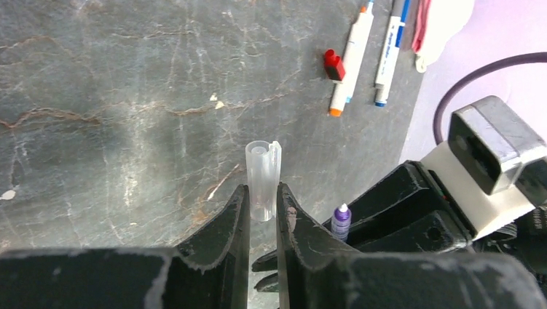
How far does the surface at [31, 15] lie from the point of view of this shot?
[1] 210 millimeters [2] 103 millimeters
2
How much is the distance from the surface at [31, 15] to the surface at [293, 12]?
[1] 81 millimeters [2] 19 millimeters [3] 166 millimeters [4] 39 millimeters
3
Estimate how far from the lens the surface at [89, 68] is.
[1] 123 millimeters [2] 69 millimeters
1
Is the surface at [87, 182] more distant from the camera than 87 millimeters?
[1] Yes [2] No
1
